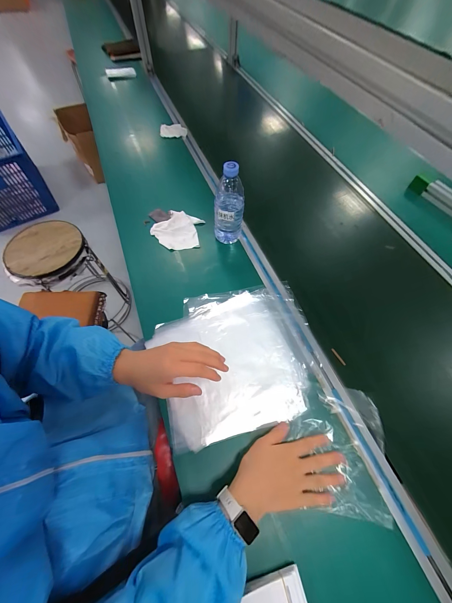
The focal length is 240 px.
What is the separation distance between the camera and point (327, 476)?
38.8 centimetres

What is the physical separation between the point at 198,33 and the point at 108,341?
2.197 m

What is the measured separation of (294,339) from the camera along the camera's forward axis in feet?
1.648

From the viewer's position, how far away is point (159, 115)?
1.016 meters

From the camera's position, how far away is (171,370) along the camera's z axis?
0.344 meters

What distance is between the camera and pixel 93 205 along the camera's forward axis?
5.567ft

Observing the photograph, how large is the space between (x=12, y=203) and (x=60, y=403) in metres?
1.688

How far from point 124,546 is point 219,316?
1.316 ft

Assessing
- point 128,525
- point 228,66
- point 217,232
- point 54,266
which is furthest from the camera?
point 228,66

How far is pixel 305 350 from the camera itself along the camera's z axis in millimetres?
496

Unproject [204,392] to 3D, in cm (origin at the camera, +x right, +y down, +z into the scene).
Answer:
(-4.0, 17.1, 44.6)

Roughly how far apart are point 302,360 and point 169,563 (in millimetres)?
356

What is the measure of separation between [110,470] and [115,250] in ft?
4.962

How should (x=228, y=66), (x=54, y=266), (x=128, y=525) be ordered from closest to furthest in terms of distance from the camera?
(x=128, y=525)
(x=54, y=266)
(x=228, y=66)

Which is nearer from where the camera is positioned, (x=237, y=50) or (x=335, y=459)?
(x=335, y=459)

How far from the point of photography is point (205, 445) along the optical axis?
1.326ft

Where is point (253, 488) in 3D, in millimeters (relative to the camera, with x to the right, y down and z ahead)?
(39, 263, 333)

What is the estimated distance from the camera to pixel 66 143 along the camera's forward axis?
1.715 meters

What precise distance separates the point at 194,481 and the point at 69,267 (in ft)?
2.817

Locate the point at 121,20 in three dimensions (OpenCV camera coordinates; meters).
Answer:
(-0.658, -1.764, 1.486)

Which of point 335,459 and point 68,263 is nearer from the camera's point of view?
point 335,459

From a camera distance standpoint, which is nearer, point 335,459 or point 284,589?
point 284,589

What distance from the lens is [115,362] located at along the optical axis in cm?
37.3
